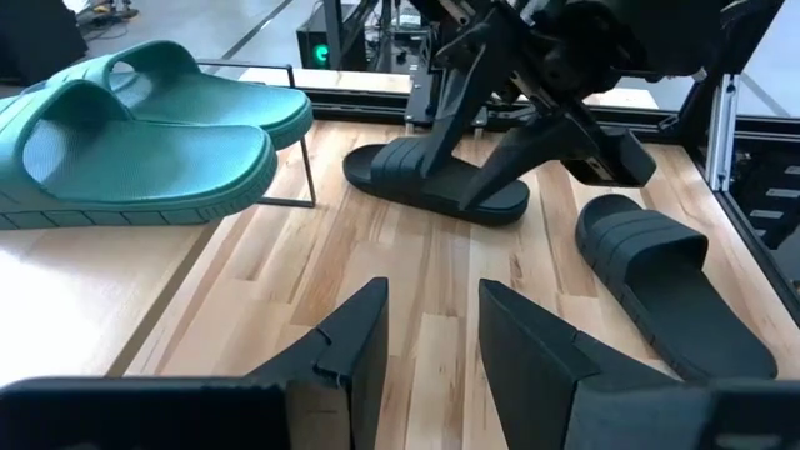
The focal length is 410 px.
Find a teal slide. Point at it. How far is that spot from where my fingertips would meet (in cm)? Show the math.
Where the fingertips would meet: pixel (440, 299), depth ≈ 11.0 cm
Teal slide: pixel (168, 93), depth ≈ 36.9 cm
Ahead = object depth - fingertip depth = 36.9 - 11.0 = 25.9 cm
Right of the fingertips ≈ -22.6 cm
Down from the fingertips ≈ -14.4 cm
Straight-line distance = √(ahead² + right² + down²) = √(25.9² + (-22.6)² + (-14.4)²) = 37.3 cm
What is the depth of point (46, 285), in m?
0.253
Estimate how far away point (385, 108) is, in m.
0.677
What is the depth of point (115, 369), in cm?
21.5
